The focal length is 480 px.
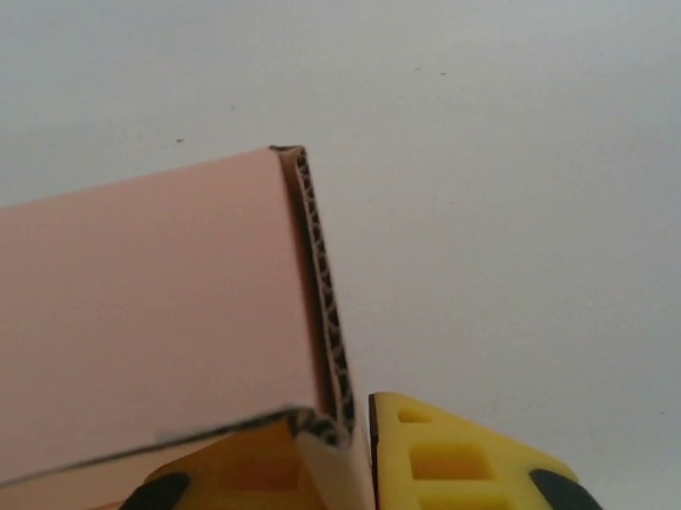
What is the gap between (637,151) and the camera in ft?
0.519

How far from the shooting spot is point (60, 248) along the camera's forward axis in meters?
0.153

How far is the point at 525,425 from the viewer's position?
0.445ft

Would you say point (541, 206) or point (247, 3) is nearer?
point (541, 206)

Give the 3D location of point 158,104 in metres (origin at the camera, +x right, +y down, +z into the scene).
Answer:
(-0.064, -0.053, 0.167)

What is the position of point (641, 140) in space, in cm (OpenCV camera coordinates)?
(10.4, -4.0, 15.9)

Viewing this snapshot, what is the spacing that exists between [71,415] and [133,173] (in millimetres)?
76

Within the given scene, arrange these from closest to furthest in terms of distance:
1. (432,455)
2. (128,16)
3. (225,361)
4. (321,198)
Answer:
(432,455) → (225,361) → (321,198) → (128,16)

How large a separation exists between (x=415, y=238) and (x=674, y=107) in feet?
0.348

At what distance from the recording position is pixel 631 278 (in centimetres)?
14.6

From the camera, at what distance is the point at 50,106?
0.550 feet

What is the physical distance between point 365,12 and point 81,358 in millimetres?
152

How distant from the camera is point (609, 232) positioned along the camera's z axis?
151mm

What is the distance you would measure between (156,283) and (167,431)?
0.044 metres

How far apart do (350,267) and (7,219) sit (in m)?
0.113

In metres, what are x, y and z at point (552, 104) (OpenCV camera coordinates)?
(0.075, -0.053, 0.164)

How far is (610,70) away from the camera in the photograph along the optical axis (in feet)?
0.549

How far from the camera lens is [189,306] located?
0.143 m

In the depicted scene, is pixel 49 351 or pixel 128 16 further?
pixel 128 16

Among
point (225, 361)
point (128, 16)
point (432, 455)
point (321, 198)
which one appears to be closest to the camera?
point (432, 455)

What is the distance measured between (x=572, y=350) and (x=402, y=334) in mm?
51

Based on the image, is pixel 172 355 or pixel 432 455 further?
pixel 172 355

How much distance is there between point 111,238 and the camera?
154mm
